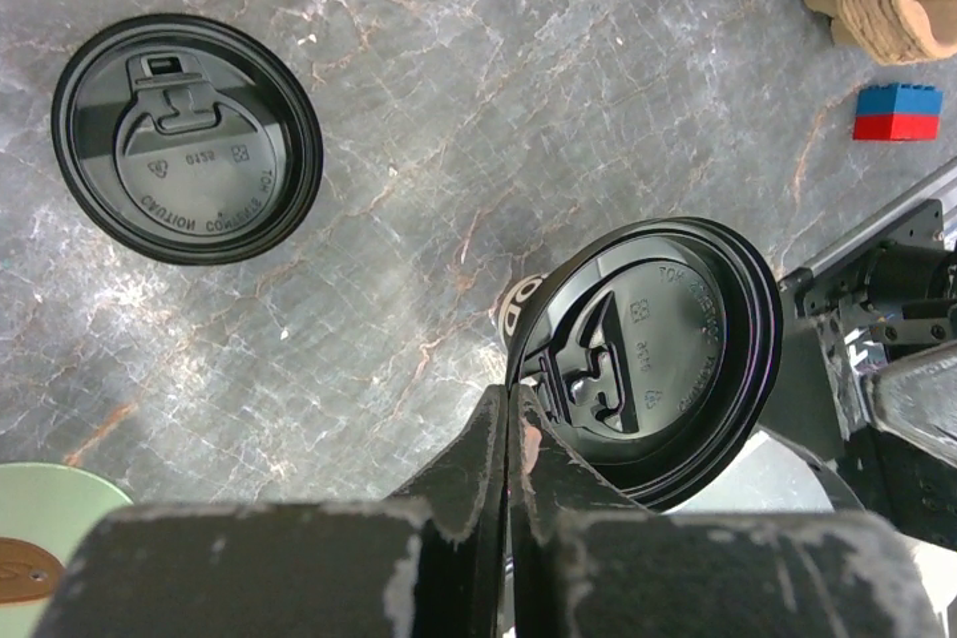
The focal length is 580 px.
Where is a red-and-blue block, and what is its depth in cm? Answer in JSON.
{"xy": [899, 106], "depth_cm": 45.2}
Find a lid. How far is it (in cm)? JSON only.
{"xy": [188, 138], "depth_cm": 22.3}
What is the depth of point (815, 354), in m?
0.241
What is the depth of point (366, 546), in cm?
3.2
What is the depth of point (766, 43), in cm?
41.5
